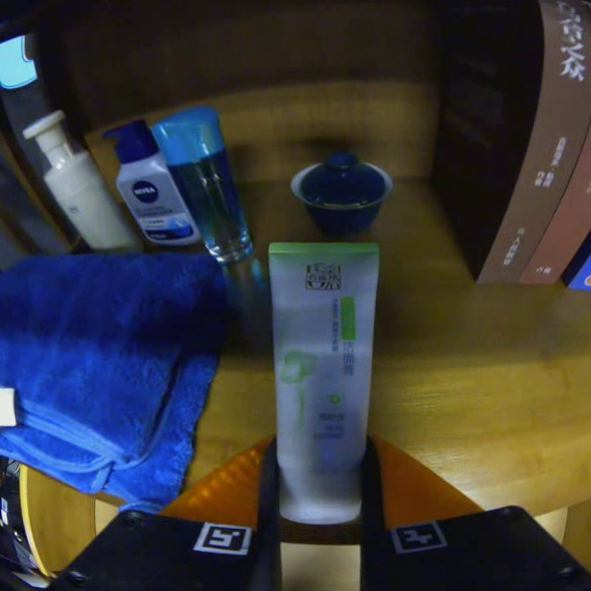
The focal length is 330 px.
For the part of the blue towel at [100, 326] to be deleted by the crop, which half of the frame should be trimmed off, left or right?
left
Were the photo reflected across its horizontal midline, where would the blue towel at [100, 326] end up, left or right?
left
